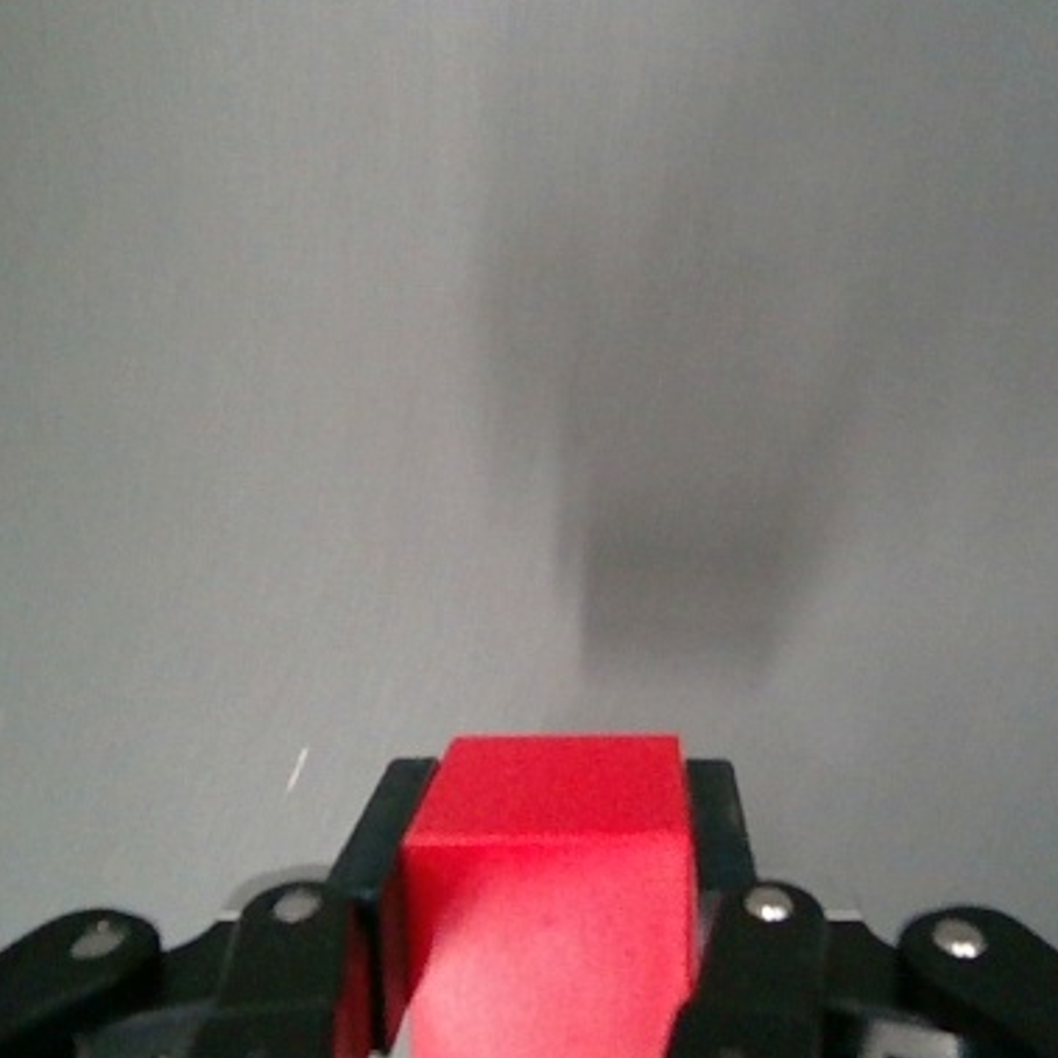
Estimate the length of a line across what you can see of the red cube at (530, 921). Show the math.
Real size ≈ 3.4 cm
Edge pixels: (408, 921), (693, 921)
Size in pixels = 693 - 408 = 285 px
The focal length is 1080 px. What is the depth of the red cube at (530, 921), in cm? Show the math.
Depth = focal length · real size / size in pixels = 1080 · 3.4 / 285 = 12.9 cm
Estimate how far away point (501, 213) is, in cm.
20.3
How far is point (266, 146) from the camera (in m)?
0.204
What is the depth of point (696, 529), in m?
0.208
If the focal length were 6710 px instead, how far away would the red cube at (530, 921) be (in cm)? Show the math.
Depth = focal length · real size / size in pixels = 6710 · 3.4 / 285 = 80.0 cm
